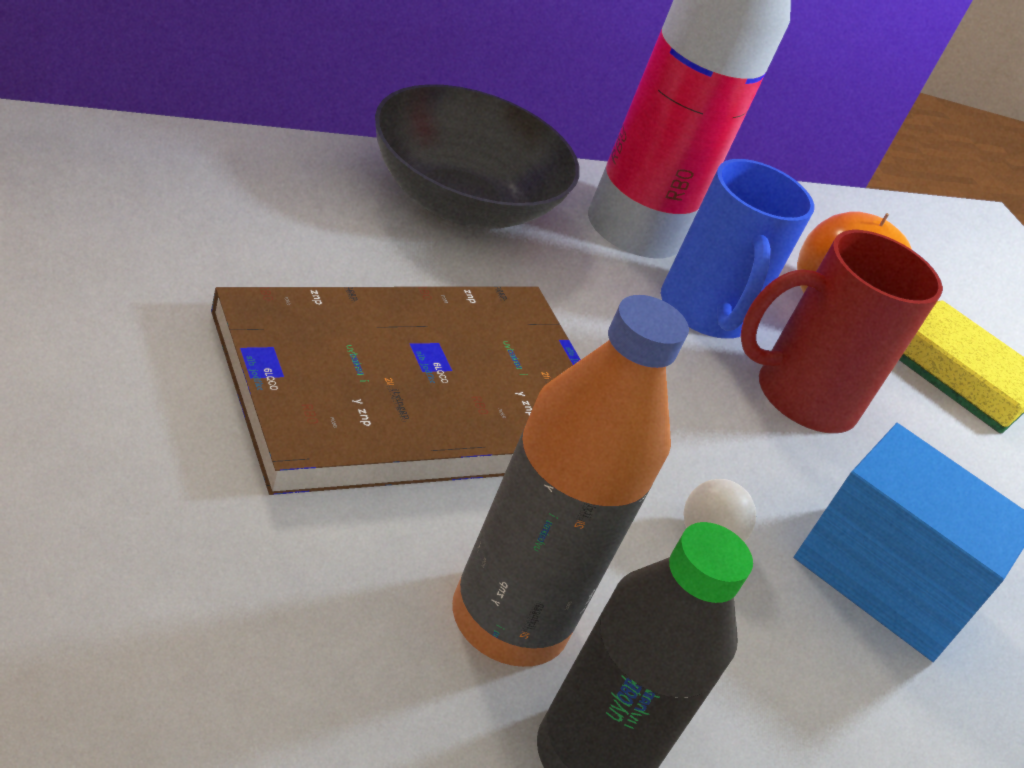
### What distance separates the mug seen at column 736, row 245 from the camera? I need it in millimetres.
817 mm

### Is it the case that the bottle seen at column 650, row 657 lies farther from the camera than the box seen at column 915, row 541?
No

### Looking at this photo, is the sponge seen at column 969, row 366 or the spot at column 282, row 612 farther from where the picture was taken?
The sponge seen at column 969, row 366

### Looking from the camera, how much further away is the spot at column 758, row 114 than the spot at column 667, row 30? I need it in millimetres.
419 mm

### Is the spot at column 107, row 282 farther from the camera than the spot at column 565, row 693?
Yes

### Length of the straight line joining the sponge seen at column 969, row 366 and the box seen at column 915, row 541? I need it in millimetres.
257 mm

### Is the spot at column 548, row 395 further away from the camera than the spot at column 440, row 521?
No

